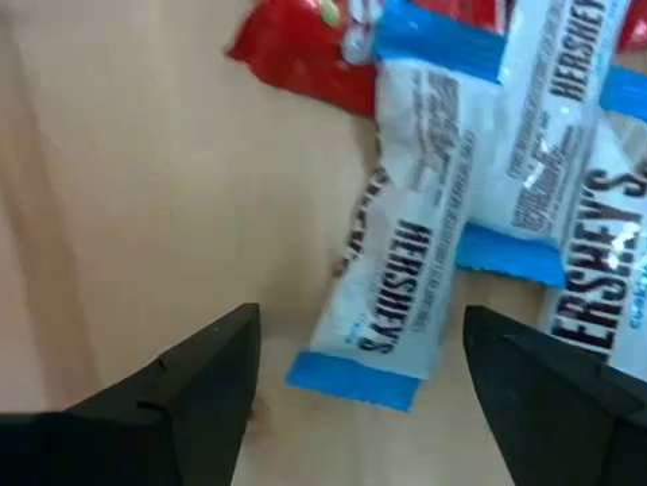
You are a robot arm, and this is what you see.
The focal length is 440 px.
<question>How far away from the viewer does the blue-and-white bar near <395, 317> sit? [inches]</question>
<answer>Approximately 3.9 inches</answer>
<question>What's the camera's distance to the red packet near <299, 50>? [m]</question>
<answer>Approximately 0.102 meters</answer>
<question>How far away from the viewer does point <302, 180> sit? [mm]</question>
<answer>Approximately 113 millimeters</answer>
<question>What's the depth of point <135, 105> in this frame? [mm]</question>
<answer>Approximately 108 millimeters</answer>
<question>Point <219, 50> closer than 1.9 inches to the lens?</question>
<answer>No</answer>
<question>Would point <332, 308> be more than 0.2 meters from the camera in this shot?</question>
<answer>No</answer>
